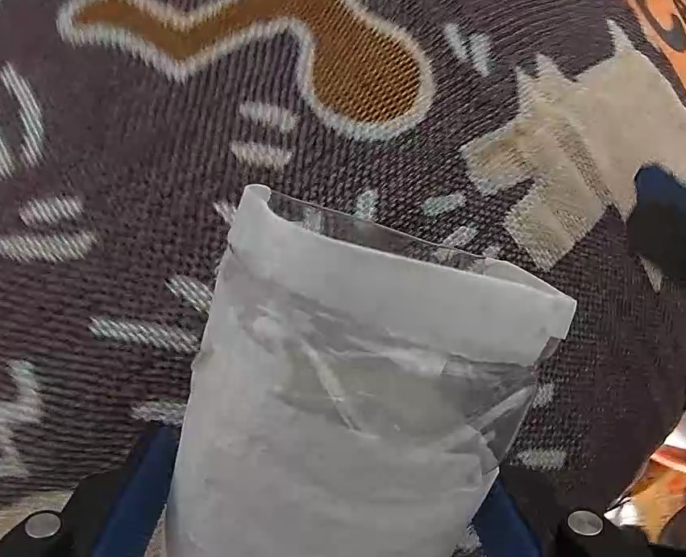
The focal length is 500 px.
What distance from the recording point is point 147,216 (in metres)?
0.153

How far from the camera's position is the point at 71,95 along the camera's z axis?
14.9 cm

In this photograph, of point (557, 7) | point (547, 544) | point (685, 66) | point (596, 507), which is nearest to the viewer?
point (547, 544)

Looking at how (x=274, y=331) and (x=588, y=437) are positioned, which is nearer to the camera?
(x=274, y=331)

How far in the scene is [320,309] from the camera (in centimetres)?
7.3

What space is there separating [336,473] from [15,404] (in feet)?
0.388

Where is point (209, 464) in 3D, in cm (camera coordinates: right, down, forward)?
(-2.3, 3.2, 7.9)

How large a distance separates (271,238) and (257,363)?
1.9cm

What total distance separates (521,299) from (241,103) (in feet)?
0.436

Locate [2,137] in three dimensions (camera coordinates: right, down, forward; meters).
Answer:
(-0.118, -0.052, 0.140)

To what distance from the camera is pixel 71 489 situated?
133 mm

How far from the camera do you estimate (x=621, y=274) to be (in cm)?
21.8

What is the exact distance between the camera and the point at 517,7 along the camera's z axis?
221 millimetres

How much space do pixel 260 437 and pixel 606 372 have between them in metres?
0.194

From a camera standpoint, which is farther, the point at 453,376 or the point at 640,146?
the point at 640,146

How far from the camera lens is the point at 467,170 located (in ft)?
0.637

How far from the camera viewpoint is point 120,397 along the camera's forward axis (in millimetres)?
142

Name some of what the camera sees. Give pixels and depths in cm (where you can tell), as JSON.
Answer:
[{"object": "taped clear cup", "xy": [344, 453]}, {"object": "patterned mat", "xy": [279, 49], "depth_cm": 17.6}]
